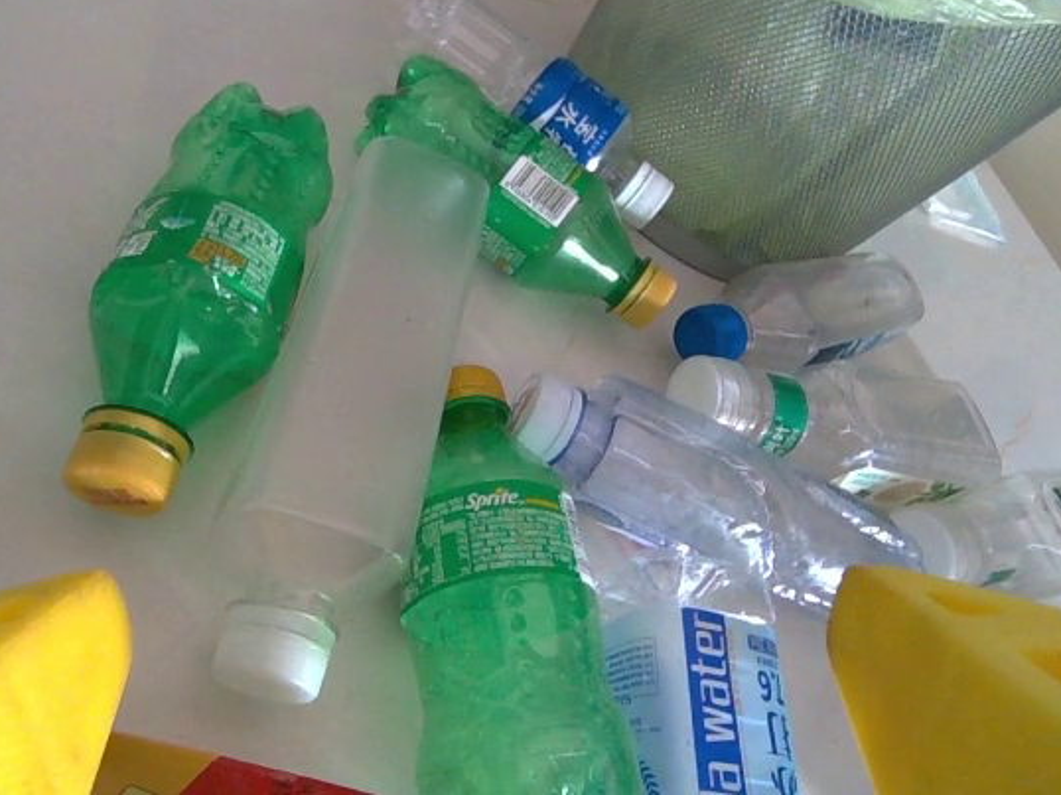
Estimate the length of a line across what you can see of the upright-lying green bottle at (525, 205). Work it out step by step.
True size ≈ 15.5 cm
Opposite edges: (386, 95), (660, 311)
Apparent size = √((660 - 386)² + (311 - 95)²) = 349 px
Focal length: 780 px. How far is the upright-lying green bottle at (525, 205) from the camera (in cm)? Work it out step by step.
Depth = focal length × true size / apparent size = 780 × 15.5 / 349 = 34.6 cm
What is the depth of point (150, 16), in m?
0.370
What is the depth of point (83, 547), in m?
0.232
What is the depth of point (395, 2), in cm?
46.4
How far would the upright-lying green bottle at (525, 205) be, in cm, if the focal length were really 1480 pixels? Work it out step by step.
Depth = focal length × true size / apparent size = 1480 × 15.5 / 349 = 65.7 cm
